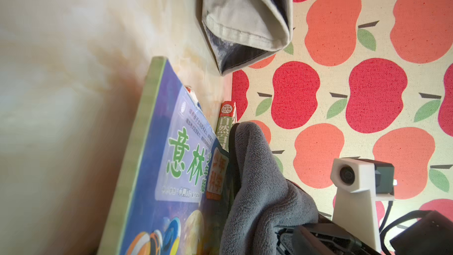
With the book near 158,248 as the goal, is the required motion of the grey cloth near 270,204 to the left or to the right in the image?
Left
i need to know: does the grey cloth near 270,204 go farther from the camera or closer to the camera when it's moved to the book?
Closer
